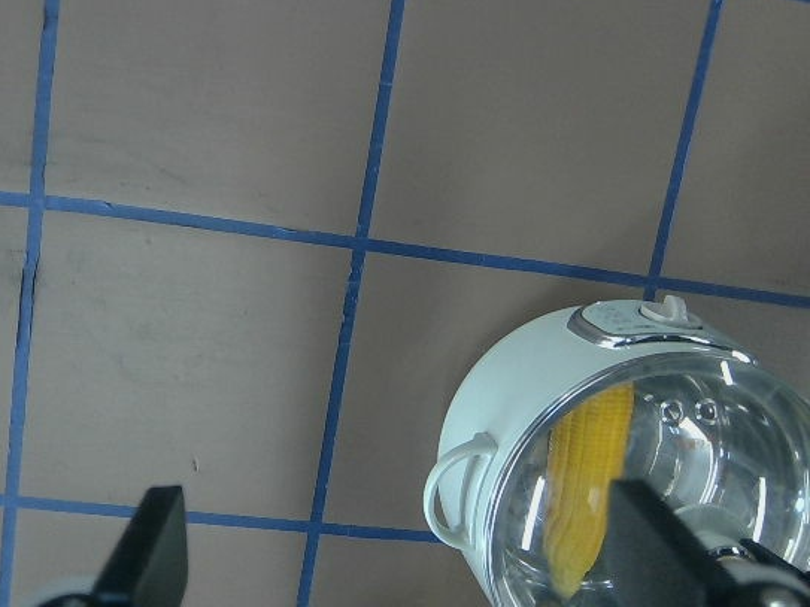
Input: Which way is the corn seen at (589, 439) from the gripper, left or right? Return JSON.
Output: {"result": "right"}
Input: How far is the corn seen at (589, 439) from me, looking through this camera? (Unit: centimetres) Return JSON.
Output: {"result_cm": 47.4}
